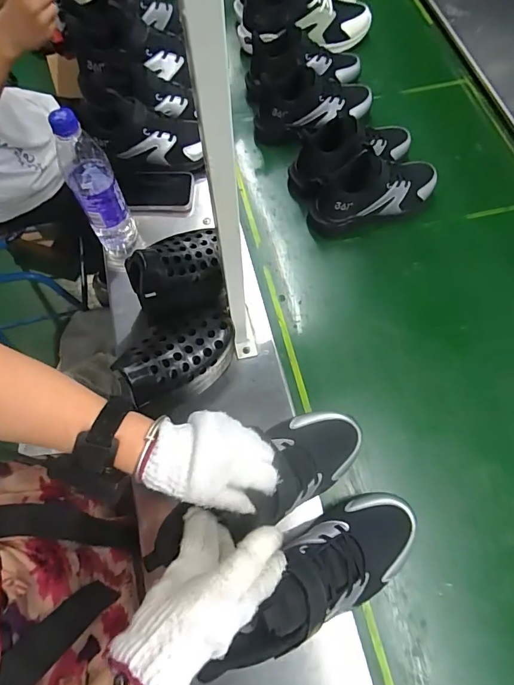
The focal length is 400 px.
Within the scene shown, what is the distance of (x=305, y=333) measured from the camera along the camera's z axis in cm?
64.8

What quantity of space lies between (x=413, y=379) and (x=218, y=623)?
1.538 feet

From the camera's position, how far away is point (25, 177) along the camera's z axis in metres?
0.862

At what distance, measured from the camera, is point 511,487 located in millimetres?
548

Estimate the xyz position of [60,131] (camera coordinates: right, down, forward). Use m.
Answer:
(-0.231, -0.249, 0.471)

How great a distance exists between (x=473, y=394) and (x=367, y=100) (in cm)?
58.1

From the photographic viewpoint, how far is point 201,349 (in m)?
0.485

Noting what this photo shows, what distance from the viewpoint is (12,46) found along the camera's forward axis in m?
0.695

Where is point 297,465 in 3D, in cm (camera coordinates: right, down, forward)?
(4.8, 14.6, 47.4)

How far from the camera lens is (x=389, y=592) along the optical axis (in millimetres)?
506

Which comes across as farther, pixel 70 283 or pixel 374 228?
pixel 70 283

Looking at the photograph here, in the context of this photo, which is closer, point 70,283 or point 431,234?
point 431,234

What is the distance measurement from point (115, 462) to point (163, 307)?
22.5 centimetres

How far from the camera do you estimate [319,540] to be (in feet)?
1.426

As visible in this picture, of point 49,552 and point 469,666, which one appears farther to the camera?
point 469,666

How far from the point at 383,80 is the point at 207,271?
0.688m

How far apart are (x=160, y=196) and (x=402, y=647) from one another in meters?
0.804

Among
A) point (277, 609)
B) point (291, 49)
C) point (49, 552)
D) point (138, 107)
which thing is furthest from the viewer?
point (291, 49)

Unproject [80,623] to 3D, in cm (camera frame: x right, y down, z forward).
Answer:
(-15.8, 25.2, 35.9)

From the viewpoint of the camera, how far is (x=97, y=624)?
42.2 cm

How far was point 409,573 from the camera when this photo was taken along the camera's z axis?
0.514 metres

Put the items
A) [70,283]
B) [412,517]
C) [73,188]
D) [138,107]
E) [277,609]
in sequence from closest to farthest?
[277,609]
[412,517]
[73,188]
[138,107]
[70,283]

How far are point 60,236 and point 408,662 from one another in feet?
4.879
